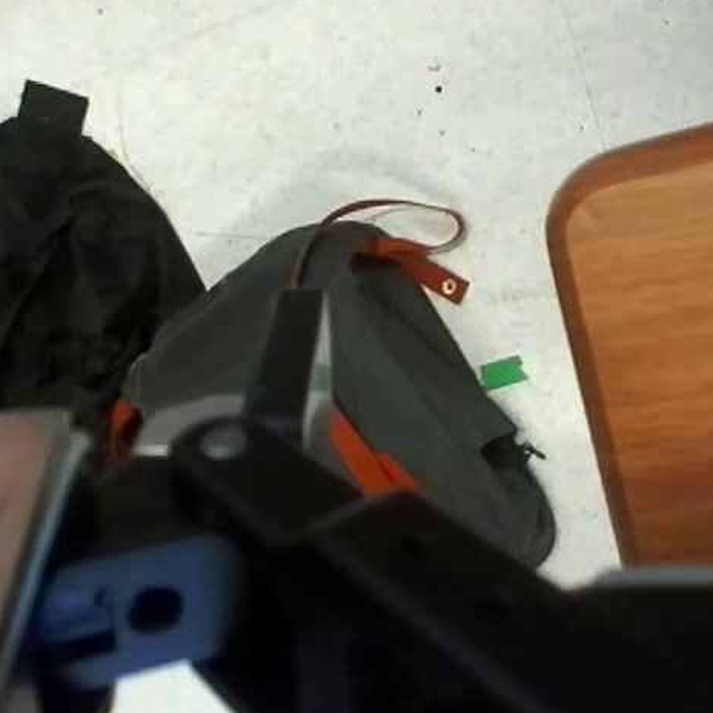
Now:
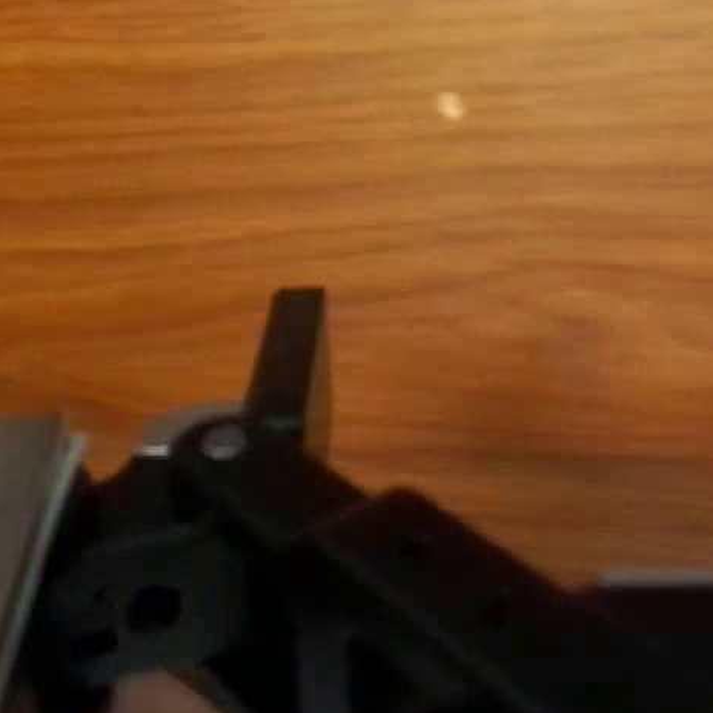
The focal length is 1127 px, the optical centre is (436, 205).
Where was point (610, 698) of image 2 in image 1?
on the gripper
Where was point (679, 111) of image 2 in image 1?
out of view
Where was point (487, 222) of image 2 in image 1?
out of view
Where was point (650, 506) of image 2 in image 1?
out of view
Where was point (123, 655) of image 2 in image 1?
on the gripper
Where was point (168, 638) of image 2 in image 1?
on the gripper
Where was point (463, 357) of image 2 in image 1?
out of view
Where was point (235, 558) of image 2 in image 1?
on the gripper
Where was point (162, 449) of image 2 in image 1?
on the gripper
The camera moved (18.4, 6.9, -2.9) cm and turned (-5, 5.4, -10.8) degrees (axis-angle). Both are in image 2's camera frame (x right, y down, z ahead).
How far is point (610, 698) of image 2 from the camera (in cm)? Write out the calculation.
Match in image 1: it moves with the camera, so can't triangulate
Estimated depth ≈ 7.2 cm
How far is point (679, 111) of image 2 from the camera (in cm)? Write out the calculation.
Match in image 1: out of view, so can't triangulate
Estimated depth ≈ 21.5 cm
